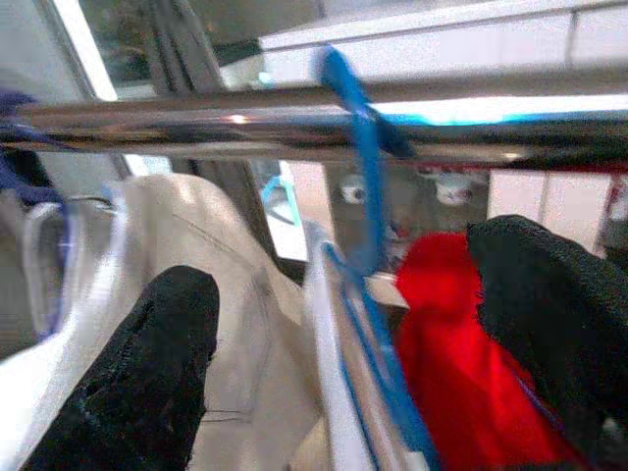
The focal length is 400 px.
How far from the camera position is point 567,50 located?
393mm

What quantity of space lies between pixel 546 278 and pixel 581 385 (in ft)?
0.06

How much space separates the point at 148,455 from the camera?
0.201 feet

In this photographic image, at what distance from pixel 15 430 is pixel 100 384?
0.405ft

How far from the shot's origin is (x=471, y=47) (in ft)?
1.40

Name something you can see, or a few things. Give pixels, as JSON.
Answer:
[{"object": "blue hanger", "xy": [373, 196]}]

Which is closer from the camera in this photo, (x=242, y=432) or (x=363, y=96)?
(x=363, y=96)

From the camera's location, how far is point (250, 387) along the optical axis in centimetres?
30.8

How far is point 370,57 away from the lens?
0.48 metres

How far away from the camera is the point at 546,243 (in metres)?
0.08

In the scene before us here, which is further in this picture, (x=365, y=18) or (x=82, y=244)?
(x=365, y=18)

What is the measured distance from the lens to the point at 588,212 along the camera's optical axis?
1.552 ft

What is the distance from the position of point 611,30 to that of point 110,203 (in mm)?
460

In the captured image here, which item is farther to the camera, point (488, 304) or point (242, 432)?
point (242, 432)

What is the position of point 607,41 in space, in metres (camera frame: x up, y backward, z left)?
(0.183, -0.377, -0.283)

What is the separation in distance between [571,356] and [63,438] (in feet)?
0.26

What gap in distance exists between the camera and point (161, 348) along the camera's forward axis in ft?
0.23

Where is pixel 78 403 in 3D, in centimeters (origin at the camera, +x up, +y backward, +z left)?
(-2.6, -5.9, 3.6)
